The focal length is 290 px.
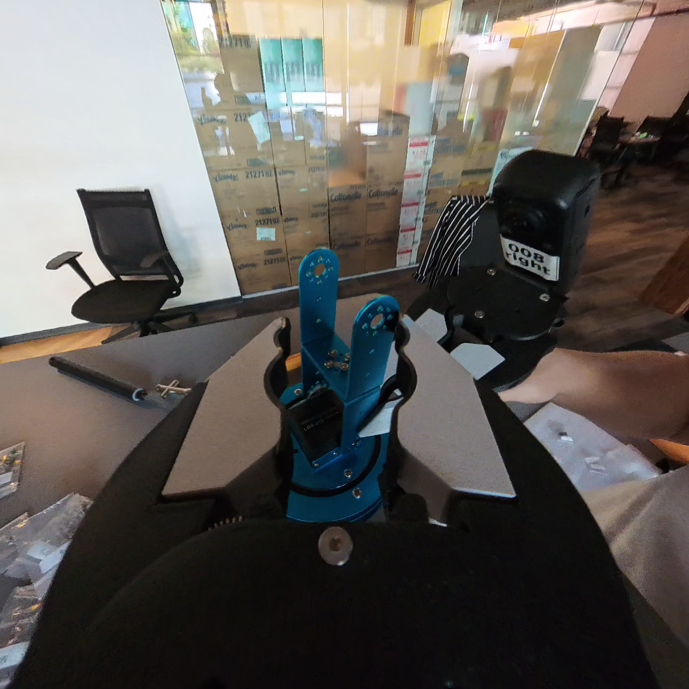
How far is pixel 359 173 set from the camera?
238.5 cm

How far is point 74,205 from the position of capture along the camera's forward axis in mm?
1824

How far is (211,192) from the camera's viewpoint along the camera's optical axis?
2.040m

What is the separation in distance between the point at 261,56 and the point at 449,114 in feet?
4.870

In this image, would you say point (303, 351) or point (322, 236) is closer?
point (303, 351)

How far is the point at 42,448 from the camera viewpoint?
300 millimetres

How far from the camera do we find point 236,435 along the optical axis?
7.5 centimetres

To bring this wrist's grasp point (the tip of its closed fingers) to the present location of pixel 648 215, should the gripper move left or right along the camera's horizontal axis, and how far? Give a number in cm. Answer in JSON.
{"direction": "right", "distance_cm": 459.3}

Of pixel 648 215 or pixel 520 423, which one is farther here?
pixel 648 215

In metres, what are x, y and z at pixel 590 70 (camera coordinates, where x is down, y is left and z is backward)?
(-2.382, -2.136, -2.510)

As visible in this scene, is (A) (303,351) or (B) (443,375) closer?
(B) (443,375)

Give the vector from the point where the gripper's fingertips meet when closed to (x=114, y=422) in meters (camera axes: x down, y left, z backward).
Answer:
(0.102, 0.257, -0.171)

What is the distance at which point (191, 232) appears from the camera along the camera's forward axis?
215.3 cm

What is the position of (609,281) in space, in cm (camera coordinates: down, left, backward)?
(-63.2, -264.9, -288.6)

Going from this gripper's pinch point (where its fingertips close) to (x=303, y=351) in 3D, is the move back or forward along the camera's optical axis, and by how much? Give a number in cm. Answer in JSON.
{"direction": "forward", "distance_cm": 4.2}

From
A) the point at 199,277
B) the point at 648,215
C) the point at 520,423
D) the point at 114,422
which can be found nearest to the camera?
the point at 520,423

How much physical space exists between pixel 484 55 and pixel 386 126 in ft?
2.917

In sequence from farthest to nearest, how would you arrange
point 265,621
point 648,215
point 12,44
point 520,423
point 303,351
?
point 648,215 → point 12,44 → point 303,351 → point 520,423 → point 265,621

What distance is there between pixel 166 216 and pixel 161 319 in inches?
28.93

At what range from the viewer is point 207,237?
2.219 metres

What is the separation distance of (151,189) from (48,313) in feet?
4.081

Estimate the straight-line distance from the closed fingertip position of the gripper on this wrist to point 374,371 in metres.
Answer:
0.034

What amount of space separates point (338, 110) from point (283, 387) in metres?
2.596

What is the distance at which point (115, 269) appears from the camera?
2025 millimetres

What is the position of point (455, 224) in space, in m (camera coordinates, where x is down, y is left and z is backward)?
(-0.707, -0.656, -1.703)

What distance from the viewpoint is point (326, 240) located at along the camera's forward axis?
2641mm

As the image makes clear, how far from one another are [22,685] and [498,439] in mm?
92
